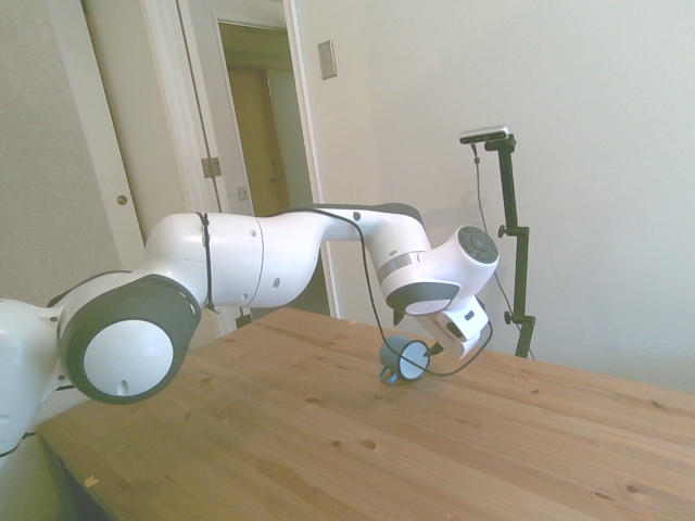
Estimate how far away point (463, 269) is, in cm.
60.2
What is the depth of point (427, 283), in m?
0.597
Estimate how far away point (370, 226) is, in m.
0.643
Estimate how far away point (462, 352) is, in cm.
74.1
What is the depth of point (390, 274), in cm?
61.7
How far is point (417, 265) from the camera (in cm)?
60.5
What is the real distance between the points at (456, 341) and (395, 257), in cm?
23.1
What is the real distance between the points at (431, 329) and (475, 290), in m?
0.169
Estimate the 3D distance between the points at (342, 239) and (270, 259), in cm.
20.0
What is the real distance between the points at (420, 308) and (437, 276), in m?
0.057
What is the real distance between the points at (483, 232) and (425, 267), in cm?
10.5
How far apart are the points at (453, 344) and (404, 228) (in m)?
0.252
